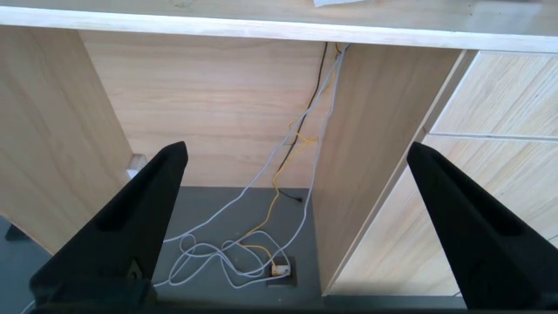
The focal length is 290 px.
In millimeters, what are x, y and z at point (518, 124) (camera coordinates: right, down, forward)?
(310, -49, 389)

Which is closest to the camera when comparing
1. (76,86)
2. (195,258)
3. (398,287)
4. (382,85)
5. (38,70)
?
(382,85)

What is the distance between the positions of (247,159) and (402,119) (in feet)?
2.56

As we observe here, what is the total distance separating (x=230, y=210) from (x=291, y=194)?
277 millimetres

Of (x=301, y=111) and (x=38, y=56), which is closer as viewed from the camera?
(x=38, y=56)

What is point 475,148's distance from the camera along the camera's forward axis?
42.4cm

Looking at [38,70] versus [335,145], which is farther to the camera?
[335,145]

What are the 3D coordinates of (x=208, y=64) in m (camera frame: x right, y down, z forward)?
(-0.217, -0.293, 0.893)

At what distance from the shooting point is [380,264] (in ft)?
2.58

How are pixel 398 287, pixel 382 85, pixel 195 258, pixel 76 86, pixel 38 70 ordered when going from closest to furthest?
1. pixel 382 85
2. pixel 38 70
3. pixel 76 86
4. pixel 398 287
5. pixel 195 258

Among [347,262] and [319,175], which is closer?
[347,262]

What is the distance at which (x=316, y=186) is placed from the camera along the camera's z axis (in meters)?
1.21

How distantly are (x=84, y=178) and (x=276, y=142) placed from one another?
63.3cm

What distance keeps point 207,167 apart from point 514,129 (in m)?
1.05

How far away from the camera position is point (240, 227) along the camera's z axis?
121.6 cm

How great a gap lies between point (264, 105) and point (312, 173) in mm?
396

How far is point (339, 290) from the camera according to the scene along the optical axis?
0.96 meters

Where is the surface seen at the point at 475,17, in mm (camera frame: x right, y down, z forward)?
(209, -155, 319)

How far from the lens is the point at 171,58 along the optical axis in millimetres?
877

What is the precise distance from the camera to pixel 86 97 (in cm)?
86.0

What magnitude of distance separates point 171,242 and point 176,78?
642 mm

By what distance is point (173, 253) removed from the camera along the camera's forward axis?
114.3 cm

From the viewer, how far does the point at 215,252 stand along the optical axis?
1.15 meters
